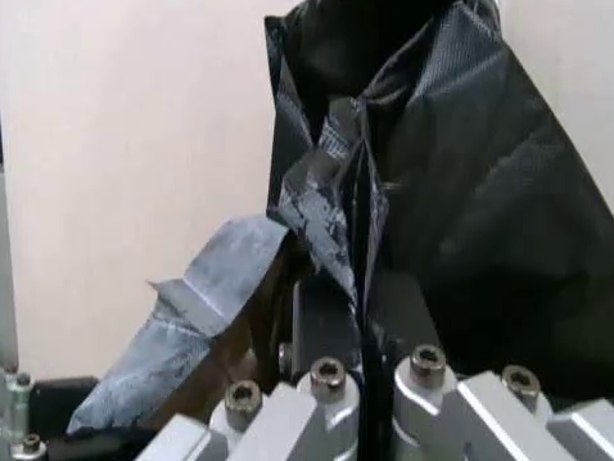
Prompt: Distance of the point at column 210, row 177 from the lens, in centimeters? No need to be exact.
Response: The camera is 43 cm from the point at column 210, row 177.

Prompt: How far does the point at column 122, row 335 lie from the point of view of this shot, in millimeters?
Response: Maybe 502 mm.

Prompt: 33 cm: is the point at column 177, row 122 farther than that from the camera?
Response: Yes.

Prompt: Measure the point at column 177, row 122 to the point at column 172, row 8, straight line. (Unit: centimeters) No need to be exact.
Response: About 9 cm, straight-line.

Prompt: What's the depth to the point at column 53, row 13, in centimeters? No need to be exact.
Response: 53 cm, roughly.

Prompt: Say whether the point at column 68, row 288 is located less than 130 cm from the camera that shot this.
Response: Yes.

